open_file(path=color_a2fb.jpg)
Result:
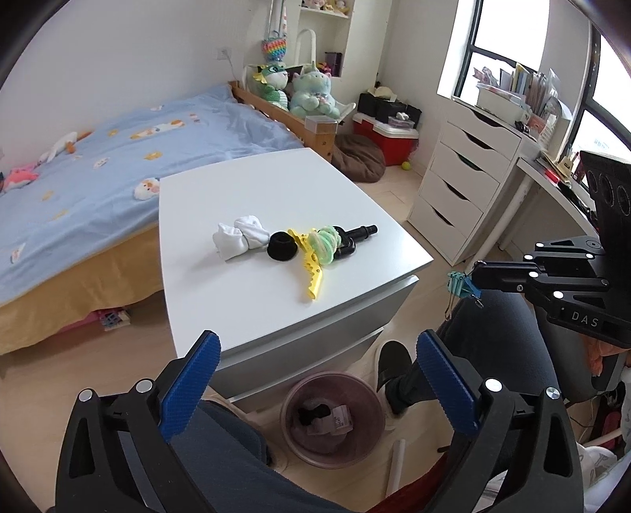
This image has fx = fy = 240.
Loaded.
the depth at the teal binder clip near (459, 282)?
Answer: 5.6in
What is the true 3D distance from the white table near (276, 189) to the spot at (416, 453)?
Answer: 30.3in
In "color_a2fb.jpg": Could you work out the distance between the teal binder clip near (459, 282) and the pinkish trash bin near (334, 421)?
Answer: 21.3in
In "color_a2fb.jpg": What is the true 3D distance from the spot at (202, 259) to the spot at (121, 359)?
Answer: 26.3in
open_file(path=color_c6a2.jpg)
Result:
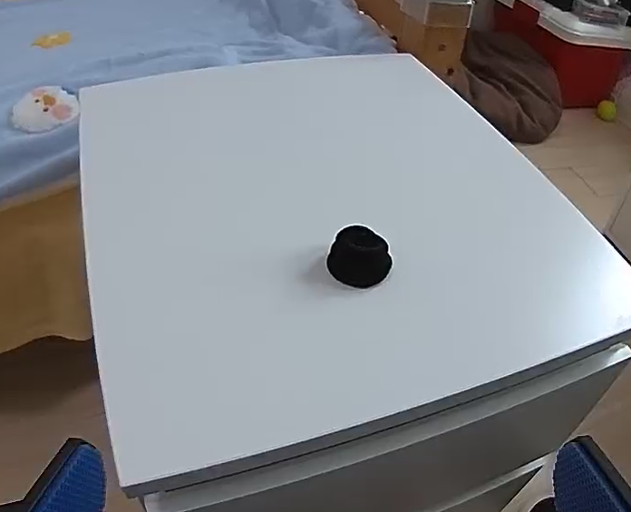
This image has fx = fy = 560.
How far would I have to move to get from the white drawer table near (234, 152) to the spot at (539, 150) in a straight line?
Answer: 48.4in
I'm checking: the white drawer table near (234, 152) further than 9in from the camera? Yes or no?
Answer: Yes
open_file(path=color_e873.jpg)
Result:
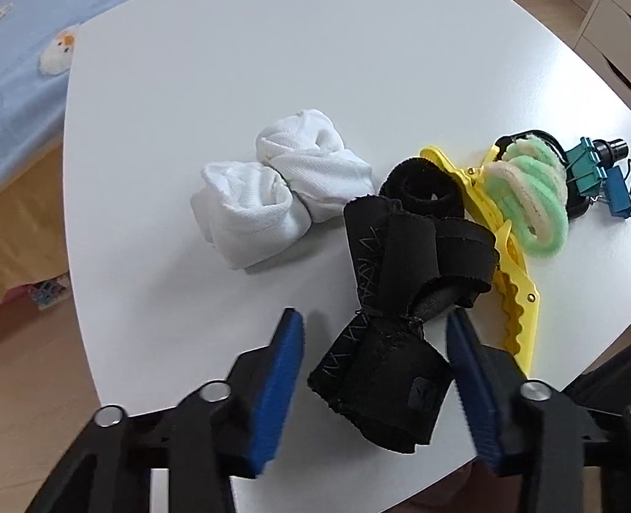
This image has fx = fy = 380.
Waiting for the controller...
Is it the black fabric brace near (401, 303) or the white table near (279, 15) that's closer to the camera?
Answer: The black fabric brace
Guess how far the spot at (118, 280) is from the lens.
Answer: 5.9in
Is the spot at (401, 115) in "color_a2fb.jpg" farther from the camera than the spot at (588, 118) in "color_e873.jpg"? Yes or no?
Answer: Yes
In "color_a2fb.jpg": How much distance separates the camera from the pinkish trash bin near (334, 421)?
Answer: 20.1in
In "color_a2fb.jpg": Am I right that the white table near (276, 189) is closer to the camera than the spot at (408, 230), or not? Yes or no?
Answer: Yes
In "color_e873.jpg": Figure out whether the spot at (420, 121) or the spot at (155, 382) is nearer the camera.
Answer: The spot at (155, 382)
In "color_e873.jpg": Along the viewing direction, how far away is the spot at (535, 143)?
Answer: 5.2in
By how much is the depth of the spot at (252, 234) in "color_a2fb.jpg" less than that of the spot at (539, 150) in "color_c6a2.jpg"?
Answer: 44.8in
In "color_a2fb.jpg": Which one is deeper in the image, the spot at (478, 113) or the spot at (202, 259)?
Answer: The spot at (478, 113)
